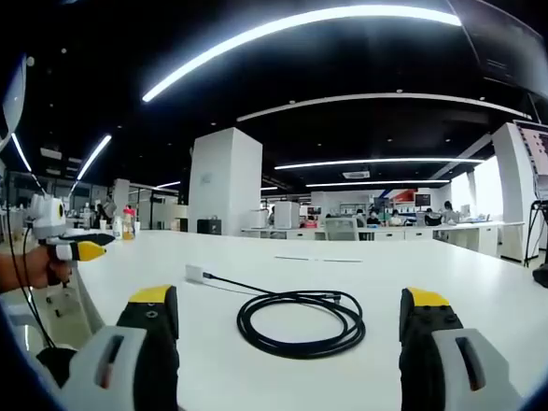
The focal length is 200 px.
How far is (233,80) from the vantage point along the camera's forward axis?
2.346 meters

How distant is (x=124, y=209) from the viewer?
0.869m

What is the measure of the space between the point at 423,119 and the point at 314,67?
2343mm

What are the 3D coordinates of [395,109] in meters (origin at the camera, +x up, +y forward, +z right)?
(1.666, 2.624, 2.058)

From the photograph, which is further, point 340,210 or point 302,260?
point 340,210

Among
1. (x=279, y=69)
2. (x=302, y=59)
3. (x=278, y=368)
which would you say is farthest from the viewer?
(x=279, y=69)

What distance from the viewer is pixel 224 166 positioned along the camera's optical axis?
11.101ft

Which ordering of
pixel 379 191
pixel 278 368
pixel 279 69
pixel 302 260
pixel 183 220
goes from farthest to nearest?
1. pixel 379 191
2. pixel 183 220
3. pixel 279 69
4. pixel 302 260
5. pixel 278 368

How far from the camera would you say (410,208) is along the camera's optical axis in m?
4.929

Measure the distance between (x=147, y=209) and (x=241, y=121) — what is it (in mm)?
4787

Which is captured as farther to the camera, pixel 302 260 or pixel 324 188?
pixel 324 188

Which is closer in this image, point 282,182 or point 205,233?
point 205,233

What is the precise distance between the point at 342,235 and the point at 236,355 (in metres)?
2.237

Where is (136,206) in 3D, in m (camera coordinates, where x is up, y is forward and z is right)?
(-0.050, 5.561, -4.726)

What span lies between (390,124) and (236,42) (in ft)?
10.224

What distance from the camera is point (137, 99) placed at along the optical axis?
7.688 feet

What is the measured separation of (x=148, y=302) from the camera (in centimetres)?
8.2

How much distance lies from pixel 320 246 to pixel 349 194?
193.89 inches

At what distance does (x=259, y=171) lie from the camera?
4.154 meters

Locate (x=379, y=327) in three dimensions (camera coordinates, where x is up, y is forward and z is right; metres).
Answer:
(-0.145, 0.174, 0.121)

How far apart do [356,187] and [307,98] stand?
11.173ft

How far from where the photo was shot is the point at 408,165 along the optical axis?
4631 mm

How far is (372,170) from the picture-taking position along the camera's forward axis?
5.063 metres
